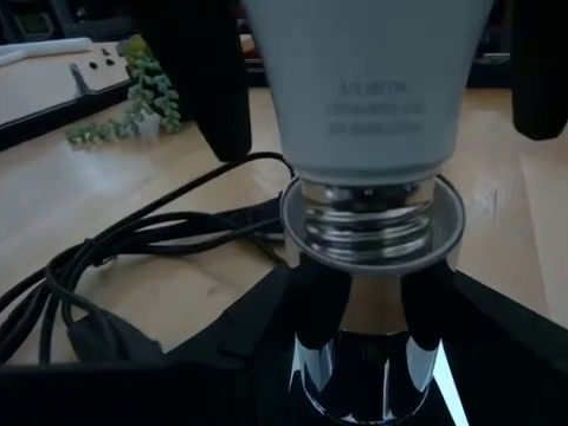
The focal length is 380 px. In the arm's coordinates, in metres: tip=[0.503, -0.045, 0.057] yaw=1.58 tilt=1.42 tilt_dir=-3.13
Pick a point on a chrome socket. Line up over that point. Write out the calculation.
Chrome socket: at (365, 348)
Going straight down, the gripper lands at: (367, 393)
Offset right in the picture ~ -0.002 m
Offset up in the picture ~ -0.024 m, ignoring height (the point only appears above the landing spot because of the viewpoint)
Picture right, in the arm's axes = (cos(yaw), sin(yaw)) = (cos(1.58), sin(1.58)) = (-0.009, 1.000)
Picture up, in the arm's axes = (-sin(yaw), cos(yaw)) = (-1.000, -0.009)
Move = offset right * picture right + offset up * picture up = -0.002 * (-0.009, 1.000) + (-0.024) * (-1.000, -0.009) = (0.024, -0.002) m
New position = tip + move = (0.503, -0.045) + (0.024, -0.002) = (0.527, -0.047) m
Length of the move = sqrt(0.024**2 + (-0.002)**2) = 0.024 m
Lined up already (within 0.02 m)? 0.024 >= 0.02, so no
